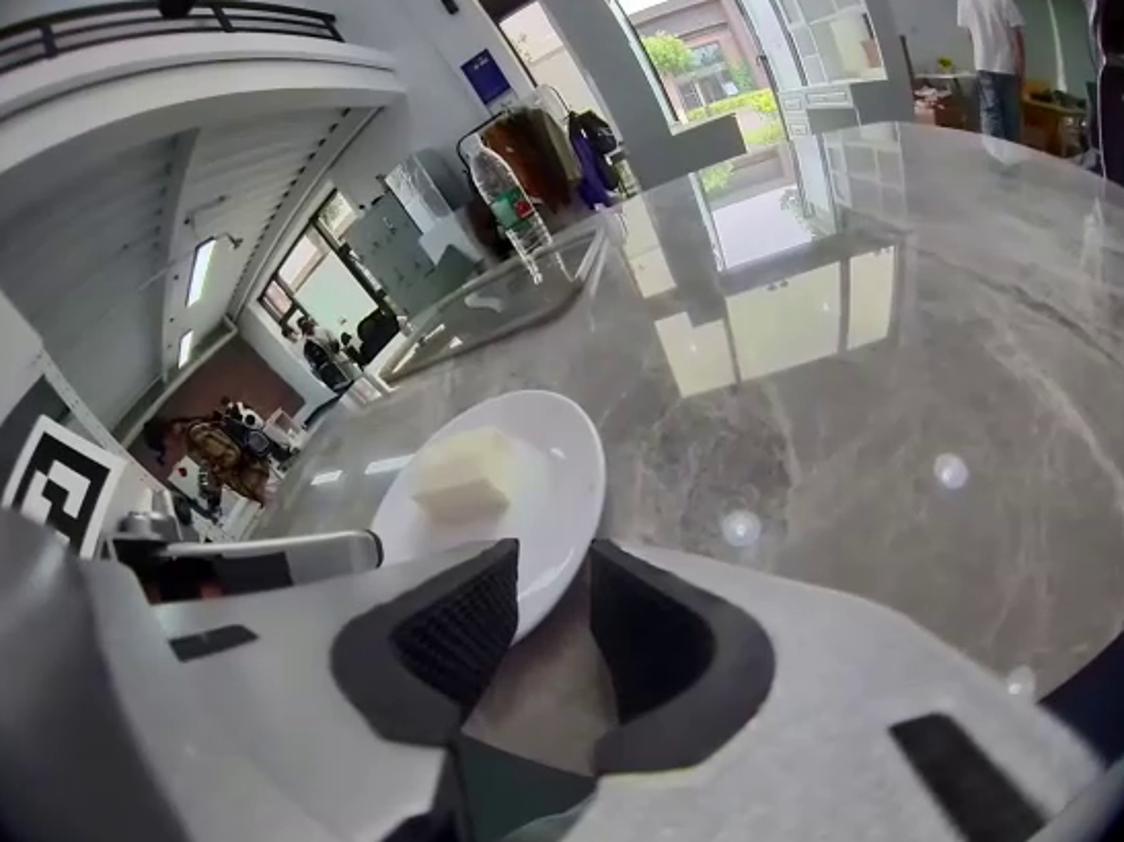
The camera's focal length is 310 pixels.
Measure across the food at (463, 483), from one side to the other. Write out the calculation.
True span ≈ 4.6 cm
Edges: (463, 434), (463, 520)
Span in pixels = 520 - 434 = 86 px
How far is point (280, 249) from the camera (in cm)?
351.8
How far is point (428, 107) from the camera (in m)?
2.26
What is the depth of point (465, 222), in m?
2.62
